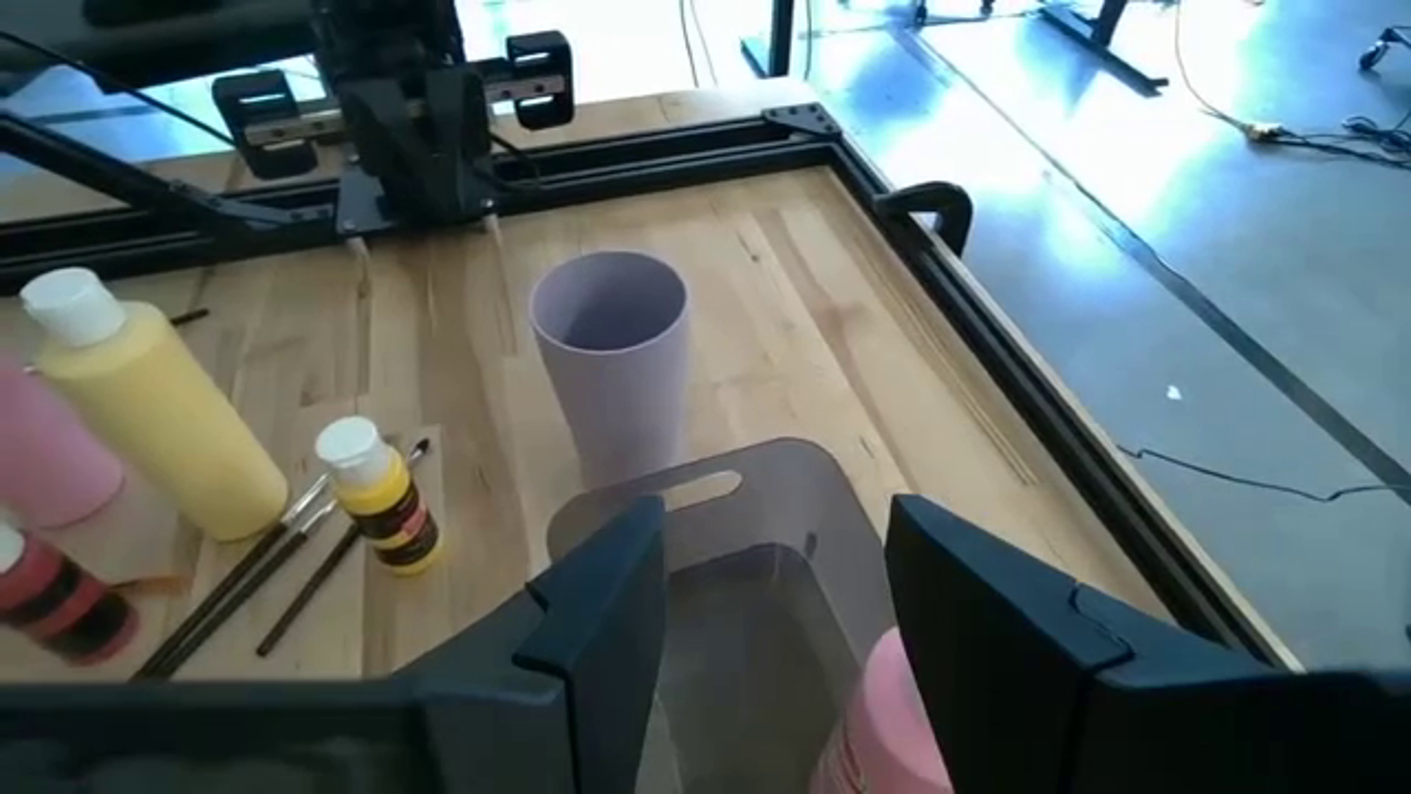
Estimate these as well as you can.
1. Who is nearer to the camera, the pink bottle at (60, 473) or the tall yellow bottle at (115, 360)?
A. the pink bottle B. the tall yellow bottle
B. the tall yellow bottle
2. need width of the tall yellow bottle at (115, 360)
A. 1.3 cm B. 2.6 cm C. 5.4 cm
C. 5.4 cm
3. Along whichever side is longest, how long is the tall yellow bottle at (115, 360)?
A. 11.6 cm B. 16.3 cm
B. 16.3 cm
